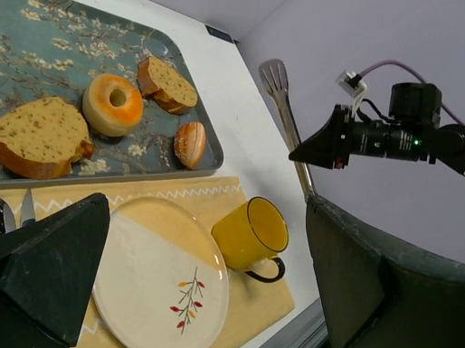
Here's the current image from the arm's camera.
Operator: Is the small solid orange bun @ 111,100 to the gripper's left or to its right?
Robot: Measured against the claw, the small solid orange bun @ 111,100 lies left.
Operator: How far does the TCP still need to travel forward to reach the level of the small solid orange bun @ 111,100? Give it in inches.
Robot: Along the tool axis, the small solid orange bun @ 111,100 sits beyond the tool tip by 11.8in.
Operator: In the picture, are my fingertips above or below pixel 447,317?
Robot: In the picture, the fingertips are above pixel 447,317.
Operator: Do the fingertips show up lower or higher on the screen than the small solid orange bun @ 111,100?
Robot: The fingertips are lower in the image.
